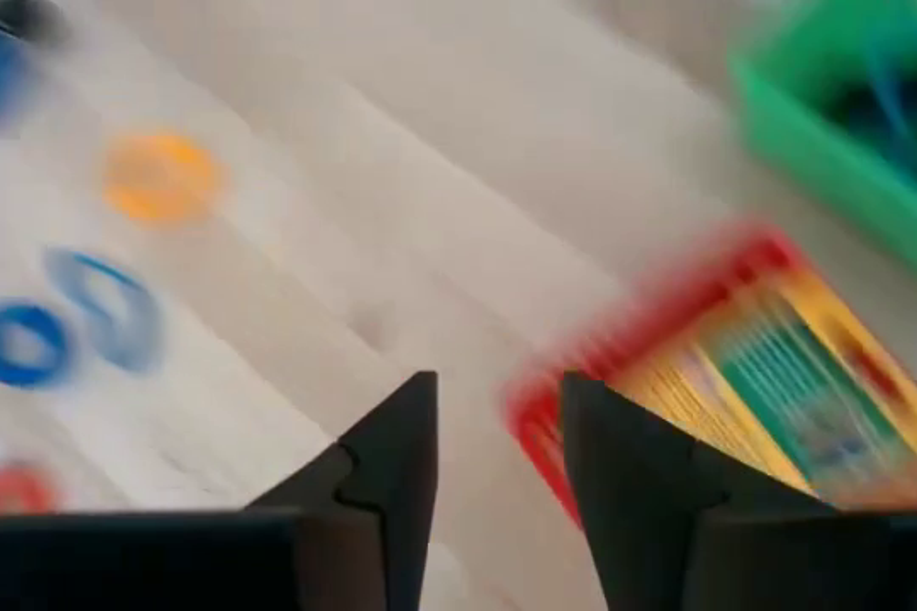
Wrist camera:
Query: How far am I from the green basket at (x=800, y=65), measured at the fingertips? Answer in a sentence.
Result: Measured from the fingertips, the green basket at (x=800, y=65) is 19.1 centimetres away.
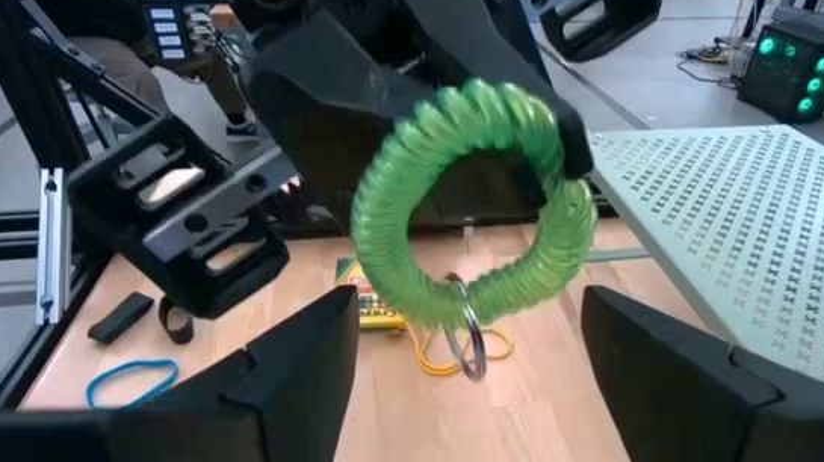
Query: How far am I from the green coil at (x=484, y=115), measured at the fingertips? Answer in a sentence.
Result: Measured from the fingertips, the green coil at (x=484, y=115) is 4.5 centimetres away.
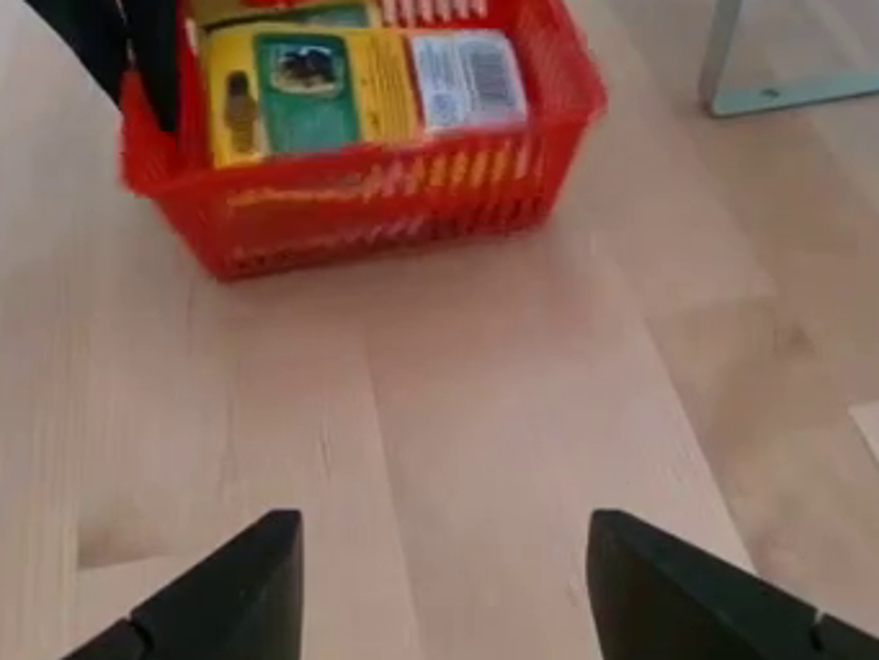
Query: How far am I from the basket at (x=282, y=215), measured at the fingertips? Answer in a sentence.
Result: Measured from the fingertips, the basket at (x=282, y=215) is 19.1 centimetres away.
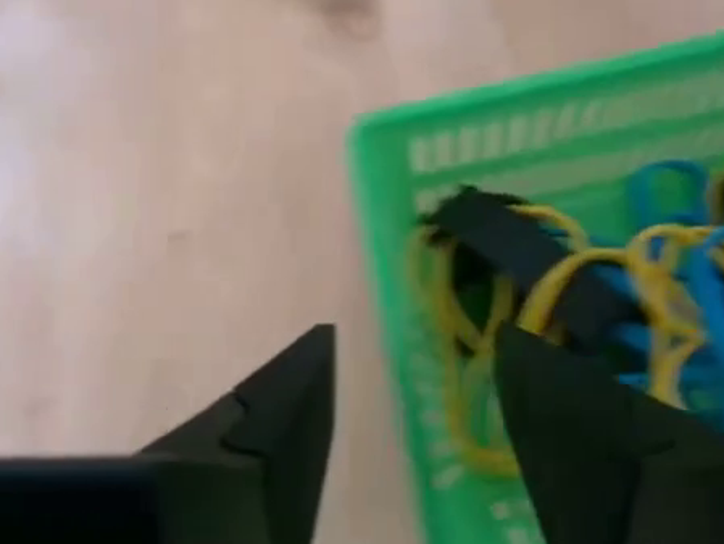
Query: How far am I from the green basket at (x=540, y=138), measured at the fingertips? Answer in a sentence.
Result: Measured from the fingertips, the green basket at (x=540, y=138) is 8.1 centimetres away.
